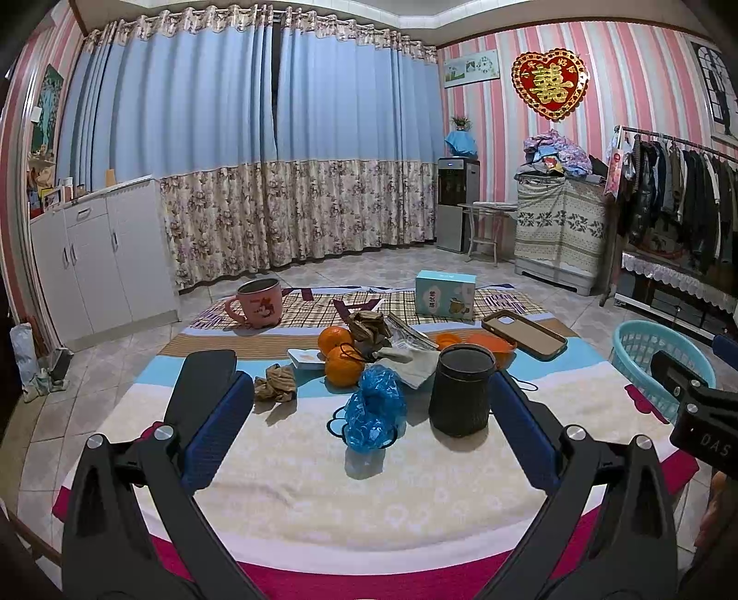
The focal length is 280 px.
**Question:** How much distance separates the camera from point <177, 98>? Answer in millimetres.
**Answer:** The camera is 1469 mm from point <177, 98>.

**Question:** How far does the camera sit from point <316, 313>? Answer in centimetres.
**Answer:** Around 52.7 cm.

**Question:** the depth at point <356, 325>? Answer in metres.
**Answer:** Estimated at 0.372 m.

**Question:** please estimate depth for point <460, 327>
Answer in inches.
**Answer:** Approximately 18.1 in.

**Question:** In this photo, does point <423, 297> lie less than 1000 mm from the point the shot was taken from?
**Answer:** Yes

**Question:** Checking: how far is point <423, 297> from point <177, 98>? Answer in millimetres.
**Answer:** Close to 2431 mm.

